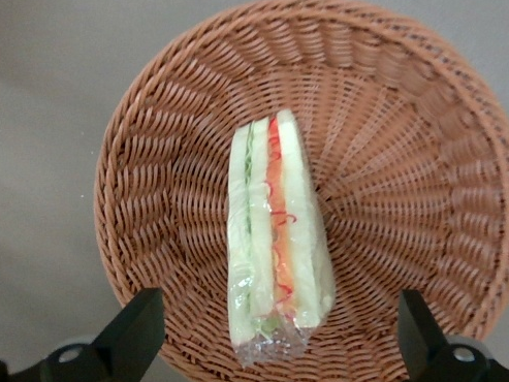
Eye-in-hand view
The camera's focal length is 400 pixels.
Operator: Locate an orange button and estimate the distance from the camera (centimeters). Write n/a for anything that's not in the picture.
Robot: n/a
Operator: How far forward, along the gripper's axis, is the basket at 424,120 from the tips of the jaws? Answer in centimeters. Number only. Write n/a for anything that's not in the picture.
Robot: 14.2
